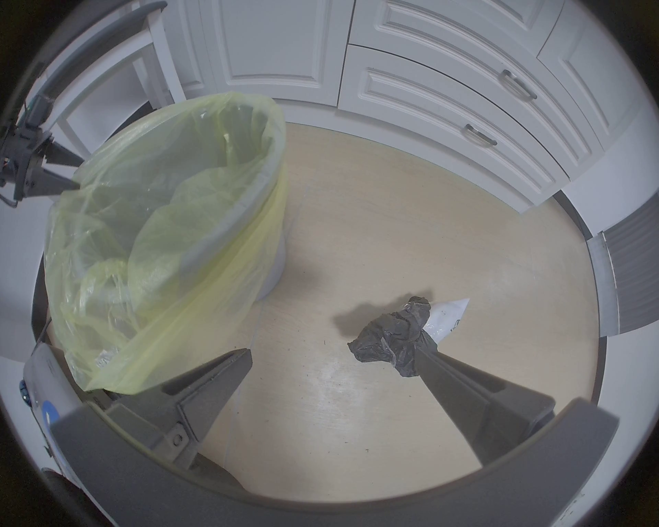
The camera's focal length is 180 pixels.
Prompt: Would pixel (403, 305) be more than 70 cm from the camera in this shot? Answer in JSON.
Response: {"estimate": false}

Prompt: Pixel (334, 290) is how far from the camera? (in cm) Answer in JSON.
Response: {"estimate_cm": 32.7}

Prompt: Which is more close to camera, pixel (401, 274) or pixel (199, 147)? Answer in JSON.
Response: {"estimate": "pixel (199, 147)"}

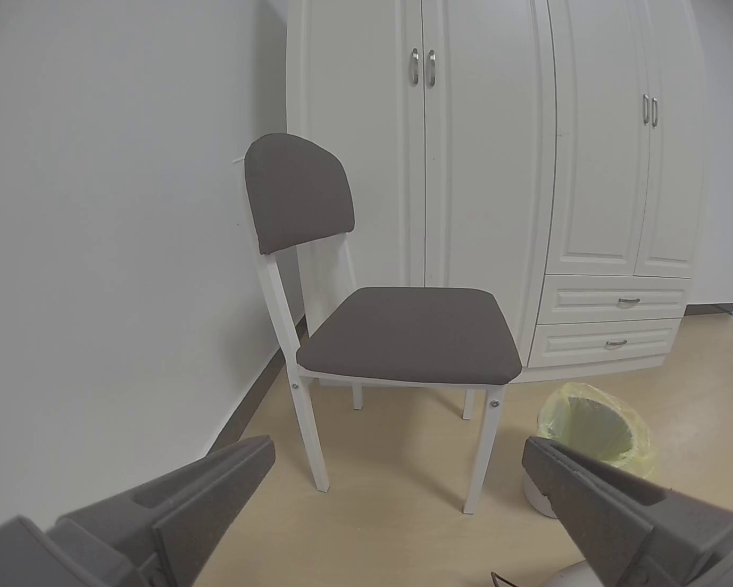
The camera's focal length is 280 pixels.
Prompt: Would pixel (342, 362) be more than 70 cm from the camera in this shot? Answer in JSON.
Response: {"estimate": false}

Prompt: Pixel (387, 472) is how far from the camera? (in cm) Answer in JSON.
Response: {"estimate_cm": 65.7}

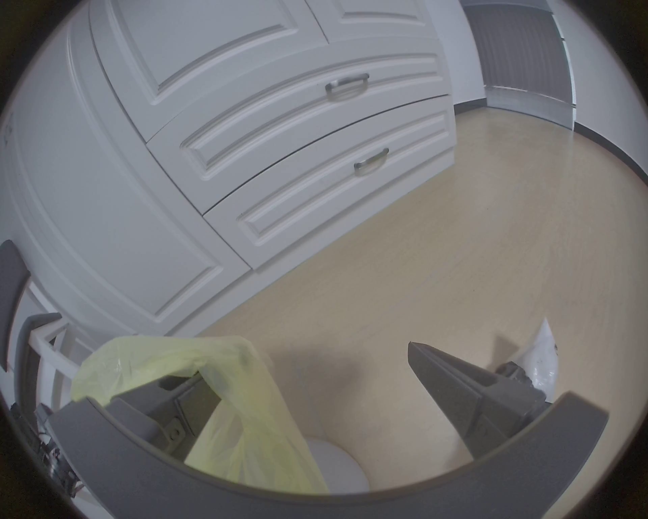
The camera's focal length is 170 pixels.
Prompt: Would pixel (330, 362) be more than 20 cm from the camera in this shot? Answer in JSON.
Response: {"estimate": true}

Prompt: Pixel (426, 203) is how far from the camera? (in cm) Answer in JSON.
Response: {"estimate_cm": 45.5}

